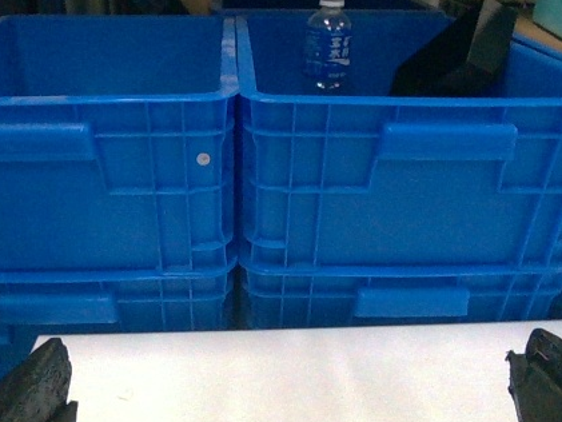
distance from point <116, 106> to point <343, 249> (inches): 8.8
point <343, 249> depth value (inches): 18.7
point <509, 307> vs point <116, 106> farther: point <509, 307>
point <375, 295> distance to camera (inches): 19.1
